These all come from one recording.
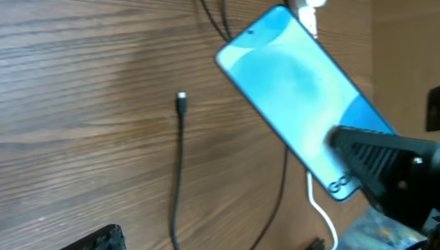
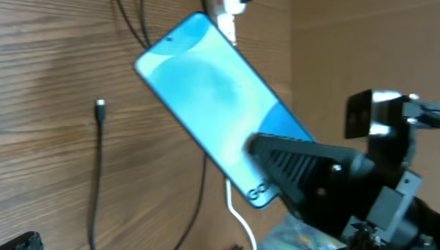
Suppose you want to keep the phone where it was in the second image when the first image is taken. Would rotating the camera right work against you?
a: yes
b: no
b: no
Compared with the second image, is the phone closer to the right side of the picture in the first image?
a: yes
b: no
a: yes
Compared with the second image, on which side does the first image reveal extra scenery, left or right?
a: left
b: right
a: left
